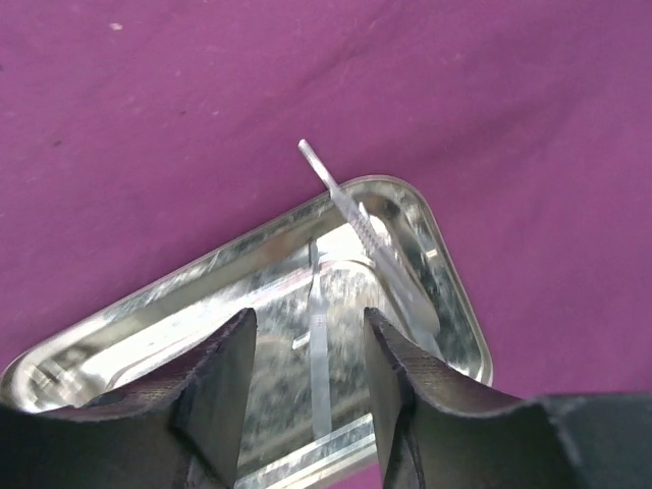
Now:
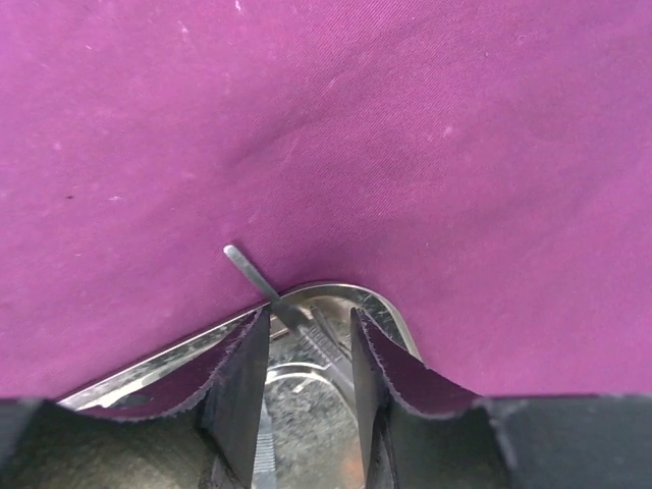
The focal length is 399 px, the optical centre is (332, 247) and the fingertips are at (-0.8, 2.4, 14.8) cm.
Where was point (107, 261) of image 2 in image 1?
[208, 161]
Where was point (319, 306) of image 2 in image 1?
[364, 201]
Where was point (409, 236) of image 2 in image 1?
[431, 139]
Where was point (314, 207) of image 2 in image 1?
[361, 116]
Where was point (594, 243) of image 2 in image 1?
[577, 153]
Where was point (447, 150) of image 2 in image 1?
[457, 71]
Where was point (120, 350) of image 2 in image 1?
[219, 226]
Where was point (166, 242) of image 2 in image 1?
[252, 145]
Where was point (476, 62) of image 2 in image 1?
[476, 8]
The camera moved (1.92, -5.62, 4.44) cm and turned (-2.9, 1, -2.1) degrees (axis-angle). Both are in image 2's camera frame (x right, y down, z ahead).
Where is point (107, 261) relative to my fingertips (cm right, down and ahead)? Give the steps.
Same point in image 1: (208, 161)
Lens distortion: small
Corrected for the turn = (208, 161) rotated by (2.9, -1, 2.1) degrees = (202, 134)
Shift in y = 134 - 261 = -127 px
Pixels from centre = 134 - 247 = -113 px
Depth = (focal length × move down - pixels from centre × move ahead) / shift = (399 × (-5.62) - (-113) × 4.44) / (-127) = (-2242.38 - (-501.72)) / (-127) = -1740.66 / (-127) = 13.7 cm
Right of the camera = (x - centre x) × depth / focal length = (107 - 332) × 13.7 / 399 = -7.7 cm
Down from the camera = (y - centre y) × depth / focal length = (261 - 247) × 13.7 / 399 = 0.5 cm
Offset = (right, down, depth) - fingertips = (-7.7, 0.5, 13.7) - (-0.8, 2.4, 14.8) = (-6.9, -1.9, -1.1) cm
Between the fingers? no
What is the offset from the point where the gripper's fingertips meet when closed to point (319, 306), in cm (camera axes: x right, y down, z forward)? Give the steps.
Same point in image 1: (364, 201)
Lens distortion: small
Corrected for the turn = (364, 201) rotated by (2.9, -1, 2.1) degrees = (359, 182)
Shift in y = 182 - 306 = -124 px
Pixels from centre = 182 - 247 = -65 px
Depth = (focal length × move down - pixels from centre × move ahead) / shift = (399 × (-5.62) - (-65) × 4.44) / (-124) = (-2242.38 - (-288.6)) / (-124) = -1953.78 / (-124) = 15.8 cm
Right of the camera = (x - centre x) × depth / focal length = (319 - 332) × 15.8 / 399 = -0.5 cm
Down from the camera = (y - centre y) × depth / focal length = (306 - 247) × 15.8 / 399 = 2.3 cm
Offset = (right, down, depth) - fingertips = (-0.5, 2.3, 15.8) - (-0.8, 2.4, 14.8) = (0.3, -0.1, 1.0) cm
Between the fingers? maybe
